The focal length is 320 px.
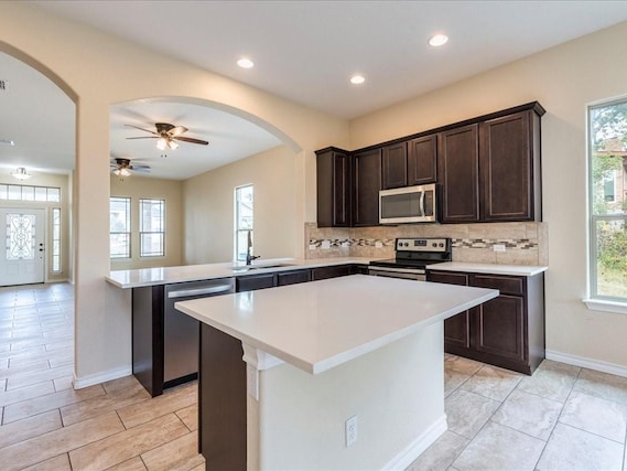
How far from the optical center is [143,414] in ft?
7.46

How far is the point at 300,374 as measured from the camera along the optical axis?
1.25 m

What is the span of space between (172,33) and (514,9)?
9.29 ft

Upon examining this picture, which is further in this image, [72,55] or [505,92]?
[505,92]

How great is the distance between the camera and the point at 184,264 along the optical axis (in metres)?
9.44

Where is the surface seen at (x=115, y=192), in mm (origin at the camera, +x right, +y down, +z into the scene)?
(-5169, -1127, 8633)

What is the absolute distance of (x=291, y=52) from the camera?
10.2 feet

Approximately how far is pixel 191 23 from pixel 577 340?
436cm

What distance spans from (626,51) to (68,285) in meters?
10.7

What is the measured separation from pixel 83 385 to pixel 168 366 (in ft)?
2.35

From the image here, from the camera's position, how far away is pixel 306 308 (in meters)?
1.50

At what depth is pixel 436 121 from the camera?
12.7 feet

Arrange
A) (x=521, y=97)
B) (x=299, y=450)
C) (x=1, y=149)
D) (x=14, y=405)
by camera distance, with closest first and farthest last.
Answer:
1. (x=299, y=450)
2. (x=14, y=405)
3. (x=521, y=97)
4. (x=1, y=149)

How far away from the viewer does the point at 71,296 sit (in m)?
6.61

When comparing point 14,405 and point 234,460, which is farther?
point 14,405

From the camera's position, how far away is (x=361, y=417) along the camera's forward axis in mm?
1469

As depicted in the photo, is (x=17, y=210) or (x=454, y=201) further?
(x=17, y=210)

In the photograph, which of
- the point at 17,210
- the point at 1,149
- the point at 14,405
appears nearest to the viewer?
the point at 14,405

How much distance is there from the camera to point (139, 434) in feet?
6.71

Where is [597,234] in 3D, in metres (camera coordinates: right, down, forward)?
(2.56, -0.01, 2.75)

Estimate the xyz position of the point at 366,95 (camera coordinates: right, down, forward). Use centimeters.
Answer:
(69, -181, 409)

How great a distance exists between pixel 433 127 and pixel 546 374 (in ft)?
9.39

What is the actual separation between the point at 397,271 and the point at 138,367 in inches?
102
